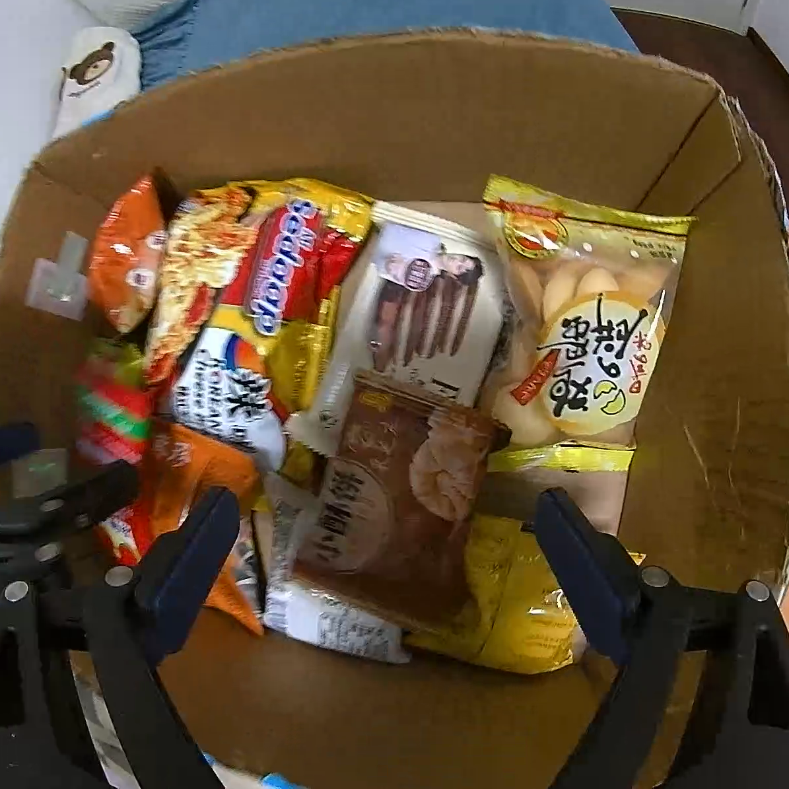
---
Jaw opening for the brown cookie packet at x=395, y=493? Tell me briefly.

Approximately 0.057 metres.

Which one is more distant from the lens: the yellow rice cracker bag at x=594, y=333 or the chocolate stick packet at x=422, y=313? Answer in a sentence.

It's the chocolate stick packet.

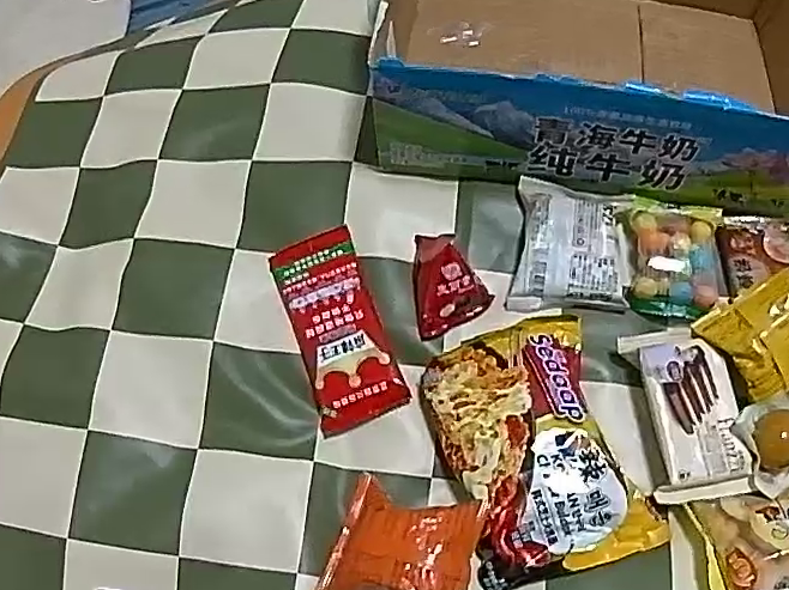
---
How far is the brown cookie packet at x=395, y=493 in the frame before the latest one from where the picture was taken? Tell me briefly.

Maybe 0.145 metres.

